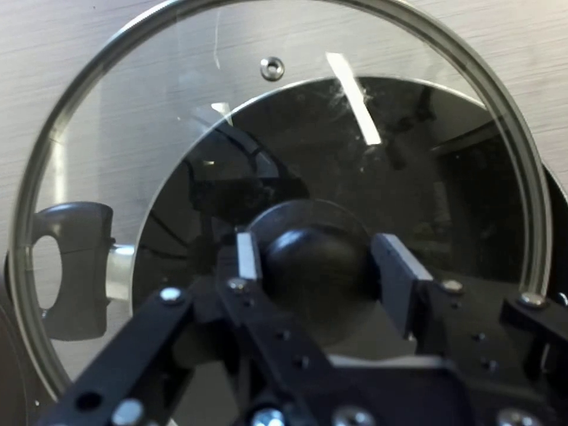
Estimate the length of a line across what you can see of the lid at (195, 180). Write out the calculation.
Actual size ≈ 24.2 cm
Endpoints: (14, 220), (518, 111)
Size in the image = √((518 − 14)² + (220 − 111)²) = 516 px
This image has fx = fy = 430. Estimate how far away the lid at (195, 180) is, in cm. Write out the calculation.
Depth = focal length × actual size ÷ size in the image = 430 × 24.2 ÷ 516 = 20.2 cm
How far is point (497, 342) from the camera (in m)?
0.095
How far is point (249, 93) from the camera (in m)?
0.207
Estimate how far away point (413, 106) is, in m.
0.207
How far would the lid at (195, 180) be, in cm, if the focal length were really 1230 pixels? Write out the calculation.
Depth = focal length × actual size ÷ size in the image = 1230 × 24.2 ÷ 516 = 57.7 cm
